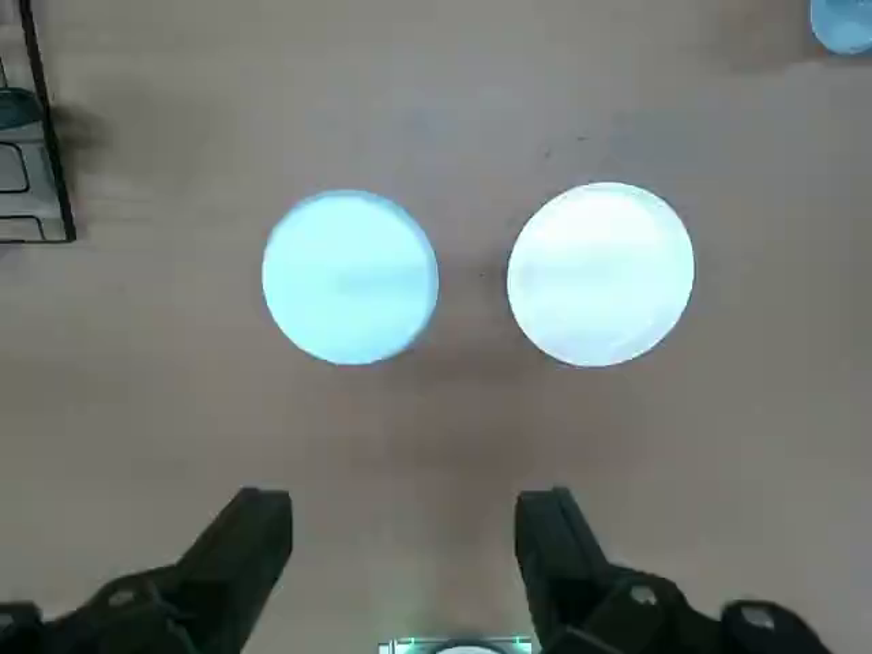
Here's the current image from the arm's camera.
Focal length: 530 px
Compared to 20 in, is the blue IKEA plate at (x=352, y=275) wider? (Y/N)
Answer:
N.
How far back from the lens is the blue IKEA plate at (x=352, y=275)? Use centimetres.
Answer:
51 cm from the camera.
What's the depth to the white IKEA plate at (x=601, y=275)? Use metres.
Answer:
I'd say 0.52 m.
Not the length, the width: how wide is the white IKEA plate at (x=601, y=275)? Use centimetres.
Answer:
My estimate is 18 cm.
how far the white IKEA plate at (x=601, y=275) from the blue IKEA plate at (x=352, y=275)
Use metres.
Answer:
~0.25 m
